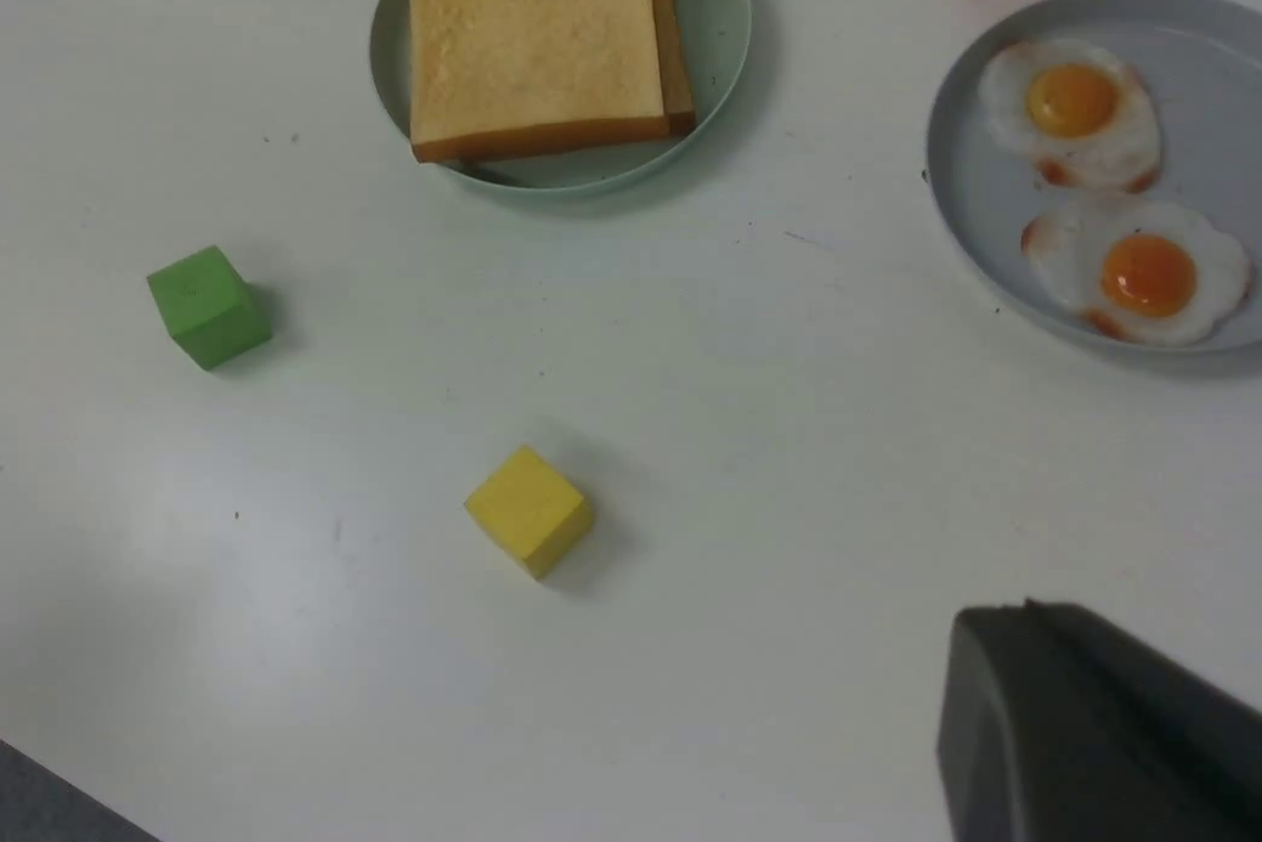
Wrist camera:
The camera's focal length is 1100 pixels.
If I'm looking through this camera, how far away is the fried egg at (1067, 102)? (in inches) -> 19.6
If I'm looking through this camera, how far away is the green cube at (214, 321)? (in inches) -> 19.0
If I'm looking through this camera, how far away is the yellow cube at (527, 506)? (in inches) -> 17.0
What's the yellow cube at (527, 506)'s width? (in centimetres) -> 4.3
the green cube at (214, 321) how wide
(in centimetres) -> 3.9
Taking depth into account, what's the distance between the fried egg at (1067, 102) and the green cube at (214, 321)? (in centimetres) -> 39.2
